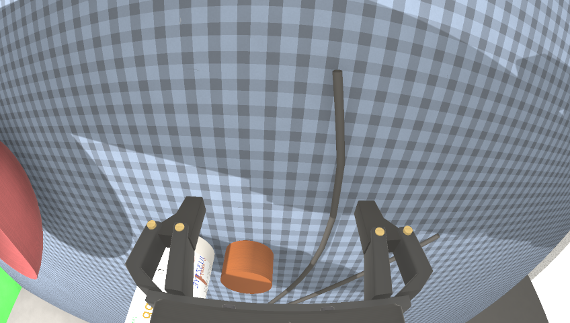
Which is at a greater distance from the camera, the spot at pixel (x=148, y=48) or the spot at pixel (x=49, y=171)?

The spot at pixel (x=49, y=171) is further.

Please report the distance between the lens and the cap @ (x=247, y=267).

Roughly 168 millimeters from the viewpoint.

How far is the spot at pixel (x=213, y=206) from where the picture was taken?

Maybe 166 millimeters.

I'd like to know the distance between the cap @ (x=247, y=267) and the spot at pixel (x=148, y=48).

That's roughly 152 millimeters.

